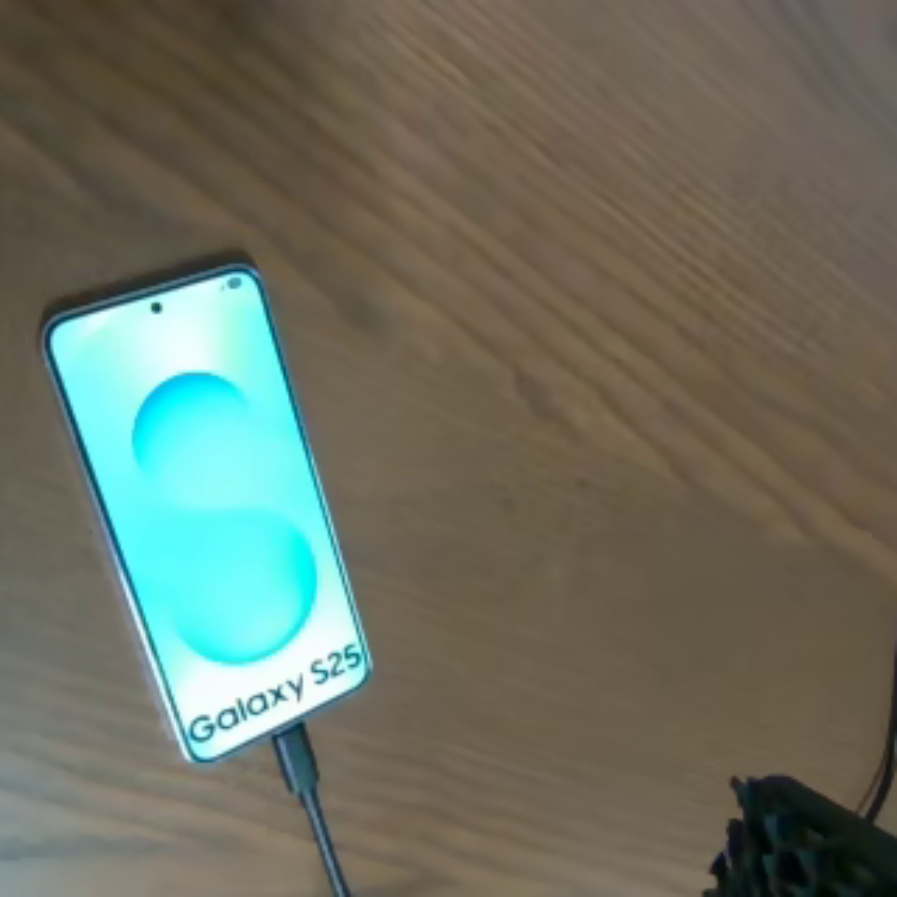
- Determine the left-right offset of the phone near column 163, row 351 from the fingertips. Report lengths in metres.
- Left: 0.045 metres.
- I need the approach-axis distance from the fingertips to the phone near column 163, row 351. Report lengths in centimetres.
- Approximately 18.9 centimetres.
